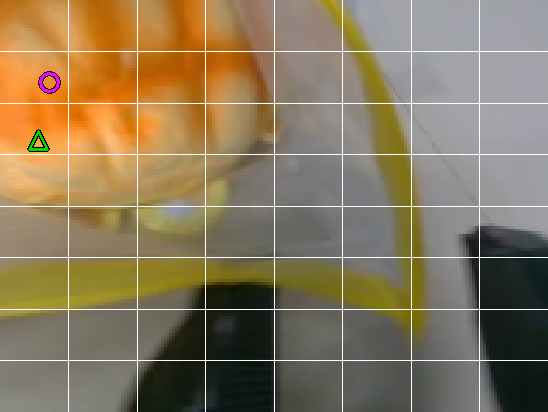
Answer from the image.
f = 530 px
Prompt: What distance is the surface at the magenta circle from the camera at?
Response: about 9 centimeters

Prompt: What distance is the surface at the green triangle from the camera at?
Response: about 9 centimeters

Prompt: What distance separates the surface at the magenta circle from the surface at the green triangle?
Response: about 1 centimeter

